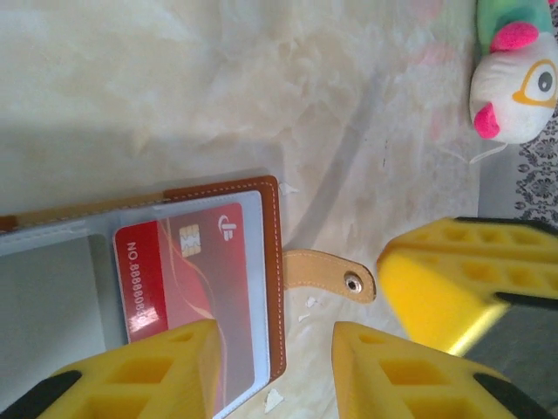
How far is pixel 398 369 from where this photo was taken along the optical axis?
7.1 centimetres

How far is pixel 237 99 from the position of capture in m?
0.147

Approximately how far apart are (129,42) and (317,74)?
105 mm

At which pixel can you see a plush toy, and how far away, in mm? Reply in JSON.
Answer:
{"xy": [515, 78], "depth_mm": 355}

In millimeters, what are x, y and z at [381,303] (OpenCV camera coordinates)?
(89, 75, 281)

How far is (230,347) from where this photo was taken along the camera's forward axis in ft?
0.468

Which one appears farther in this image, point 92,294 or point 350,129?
point 350,129

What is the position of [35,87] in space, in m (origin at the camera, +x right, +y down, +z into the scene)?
(-0.065, -0.034, 0.093)

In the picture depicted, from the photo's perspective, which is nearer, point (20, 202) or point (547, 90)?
point (20, 202)

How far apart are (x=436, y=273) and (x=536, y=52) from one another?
37.7 centimetres

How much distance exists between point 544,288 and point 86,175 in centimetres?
14.2

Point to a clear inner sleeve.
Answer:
(87, 262)

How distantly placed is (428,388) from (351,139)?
179 millimetres

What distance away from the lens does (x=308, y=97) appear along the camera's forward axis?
18.2 centimetres

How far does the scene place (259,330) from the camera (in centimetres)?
15.5

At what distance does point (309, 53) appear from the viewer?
179 millimetres

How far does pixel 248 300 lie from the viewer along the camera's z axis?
0.482 ft

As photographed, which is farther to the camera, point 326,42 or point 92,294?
point 326,42

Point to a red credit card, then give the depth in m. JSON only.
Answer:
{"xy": [187, 279], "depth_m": 0.123}

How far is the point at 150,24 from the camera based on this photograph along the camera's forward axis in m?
0.115
